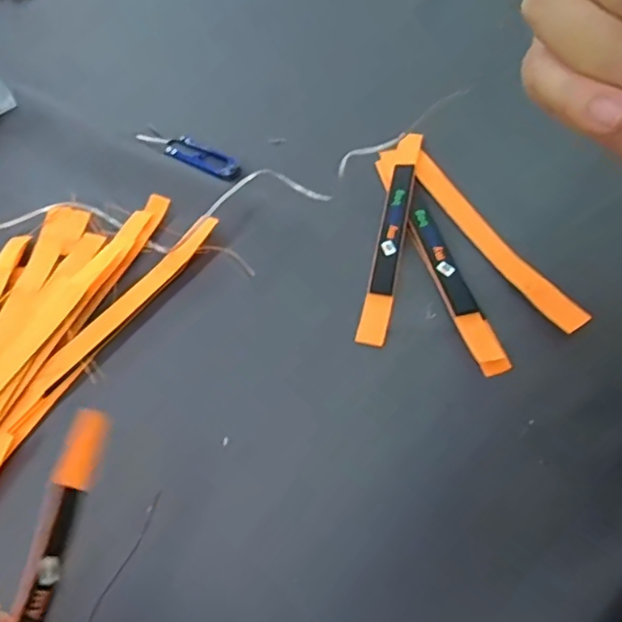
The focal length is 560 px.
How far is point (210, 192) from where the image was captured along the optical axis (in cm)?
49.1

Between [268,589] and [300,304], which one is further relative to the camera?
[300,304]

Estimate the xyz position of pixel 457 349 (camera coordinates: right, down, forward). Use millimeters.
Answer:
(105, 27, 400)

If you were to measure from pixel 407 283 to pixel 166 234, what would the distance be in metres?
0.210

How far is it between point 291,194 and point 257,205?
0.030 meters

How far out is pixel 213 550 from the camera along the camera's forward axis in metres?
0.342

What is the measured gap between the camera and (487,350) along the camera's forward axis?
0.398 m

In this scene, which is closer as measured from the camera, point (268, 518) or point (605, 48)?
point (605, 48)

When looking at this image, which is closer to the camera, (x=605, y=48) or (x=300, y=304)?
(x=605, y=48)

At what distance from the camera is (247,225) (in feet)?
1.490

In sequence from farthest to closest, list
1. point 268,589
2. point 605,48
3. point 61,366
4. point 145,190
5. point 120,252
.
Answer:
point 145,190
point 120,252
point 61,366
point 268,589
point 605,48

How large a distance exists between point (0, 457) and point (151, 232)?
0.200 metres

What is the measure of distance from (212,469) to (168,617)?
86 mm

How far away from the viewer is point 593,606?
1.060 ft

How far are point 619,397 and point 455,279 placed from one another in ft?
0.449

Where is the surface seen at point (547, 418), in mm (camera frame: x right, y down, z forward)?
(158, 71, 373)

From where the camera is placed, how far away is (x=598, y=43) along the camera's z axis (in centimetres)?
15.4

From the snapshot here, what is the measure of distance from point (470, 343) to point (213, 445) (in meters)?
0.193

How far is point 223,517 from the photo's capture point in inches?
13.84

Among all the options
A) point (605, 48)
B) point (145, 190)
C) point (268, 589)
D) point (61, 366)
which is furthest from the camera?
point (145, 190)

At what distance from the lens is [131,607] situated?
32.3cm

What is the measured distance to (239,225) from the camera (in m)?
0.455

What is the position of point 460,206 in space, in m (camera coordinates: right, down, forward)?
(0.126, -0.088, 0.470)
